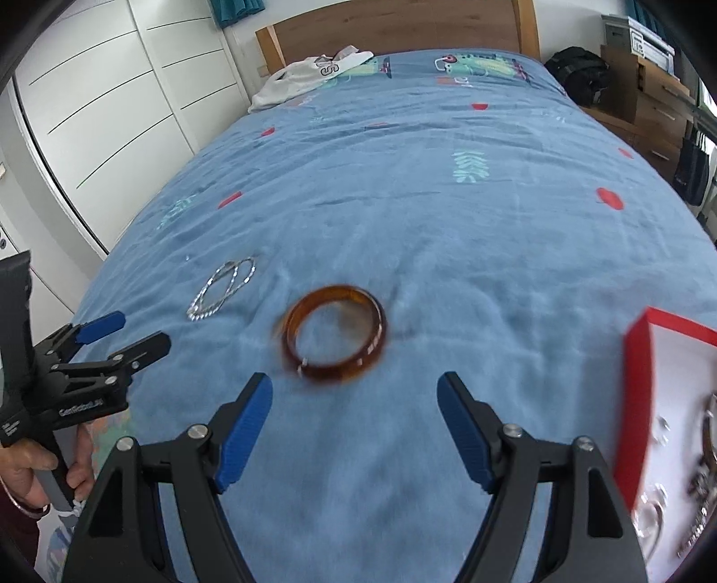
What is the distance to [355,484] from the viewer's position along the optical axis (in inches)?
5.22

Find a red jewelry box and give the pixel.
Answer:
[636, 403]

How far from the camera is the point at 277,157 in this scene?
445mm

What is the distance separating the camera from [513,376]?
0.14m

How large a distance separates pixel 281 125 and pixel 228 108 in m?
1.12

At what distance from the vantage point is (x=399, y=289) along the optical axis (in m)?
0.20

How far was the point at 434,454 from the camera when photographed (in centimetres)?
13.1

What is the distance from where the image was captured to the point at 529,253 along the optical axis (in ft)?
0.65

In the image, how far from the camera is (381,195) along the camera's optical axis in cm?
28.5

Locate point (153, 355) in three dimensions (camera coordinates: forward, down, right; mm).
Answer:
(148, 36, -137)

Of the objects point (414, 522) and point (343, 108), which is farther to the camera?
point (343, 108)

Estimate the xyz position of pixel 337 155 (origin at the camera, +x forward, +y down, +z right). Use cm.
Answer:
(38.3, -22.6, -2.6)

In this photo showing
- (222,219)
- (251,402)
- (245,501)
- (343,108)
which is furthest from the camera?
(343,108)

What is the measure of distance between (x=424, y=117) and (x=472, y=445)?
1.800 ft

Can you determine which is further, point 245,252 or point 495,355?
point 245,252

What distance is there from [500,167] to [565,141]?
0.708 ft

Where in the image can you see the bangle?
(334, 332)

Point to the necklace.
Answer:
[222, 287]

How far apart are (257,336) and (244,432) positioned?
138mm

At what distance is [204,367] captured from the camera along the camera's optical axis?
0.21m
